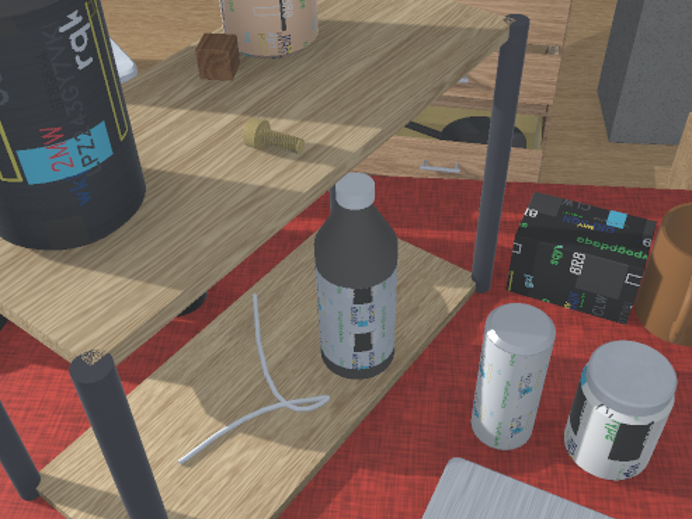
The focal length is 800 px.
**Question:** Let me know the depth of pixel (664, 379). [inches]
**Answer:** 23.9

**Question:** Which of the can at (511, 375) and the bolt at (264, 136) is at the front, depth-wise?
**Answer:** bolt

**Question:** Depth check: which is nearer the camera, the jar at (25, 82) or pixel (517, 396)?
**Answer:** jar at (25, 82)

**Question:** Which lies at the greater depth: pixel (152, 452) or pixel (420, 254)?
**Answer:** pixel (420, 254)

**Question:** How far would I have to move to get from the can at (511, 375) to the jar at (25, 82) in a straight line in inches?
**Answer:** 15.9

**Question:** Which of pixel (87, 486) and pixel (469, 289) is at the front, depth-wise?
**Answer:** pixel (87, 486)

